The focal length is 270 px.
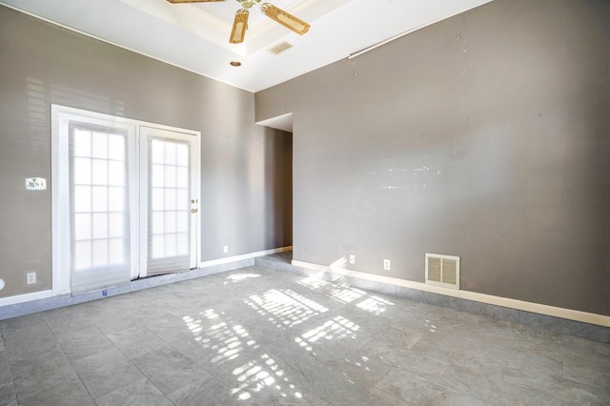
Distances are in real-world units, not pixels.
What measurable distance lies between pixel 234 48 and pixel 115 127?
6.23 ft

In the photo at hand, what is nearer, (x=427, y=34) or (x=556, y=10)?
(x=556, y=10)

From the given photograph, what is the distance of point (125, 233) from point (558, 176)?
15.8 feet

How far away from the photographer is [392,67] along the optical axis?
3.45 meters

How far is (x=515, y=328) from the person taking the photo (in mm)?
2506

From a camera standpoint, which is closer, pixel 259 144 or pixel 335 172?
pixel 335 172

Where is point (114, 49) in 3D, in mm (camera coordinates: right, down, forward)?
(-2476, -2004, 3570)

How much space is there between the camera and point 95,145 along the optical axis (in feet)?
11.2

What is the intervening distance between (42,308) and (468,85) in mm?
5179

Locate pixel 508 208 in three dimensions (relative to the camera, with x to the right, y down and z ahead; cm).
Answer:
(198, 5, 267)

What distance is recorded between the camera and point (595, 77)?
90.7 inches

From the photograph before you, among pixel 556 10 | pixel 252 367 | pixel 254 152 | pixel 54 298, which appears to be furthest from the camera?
pixel 254 152

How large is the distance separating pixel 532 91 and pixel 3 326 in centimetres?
545

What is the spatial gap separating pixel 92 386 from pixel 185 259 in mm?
2556

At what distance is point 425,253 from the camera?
3.17m

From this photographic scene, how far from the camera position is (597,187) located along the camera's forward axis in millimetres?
2291

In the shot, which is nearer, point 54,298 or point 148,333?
point 148,333

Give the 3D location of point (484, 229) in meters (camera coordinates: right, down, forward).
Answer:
(1.83, 0.27, 2.80)

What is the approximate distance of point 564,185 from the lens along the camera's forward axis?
7.93 ft

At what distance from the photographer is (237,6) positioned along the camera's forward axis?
3.27 m

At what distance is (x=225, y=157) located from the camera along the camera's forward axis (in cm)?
479

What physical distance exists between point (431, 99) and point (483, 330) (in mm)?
2434

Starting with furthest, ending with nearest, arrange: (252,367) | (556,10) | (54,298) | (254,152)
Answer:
(254,152) → (54,298) → (556,10) → (252,367)
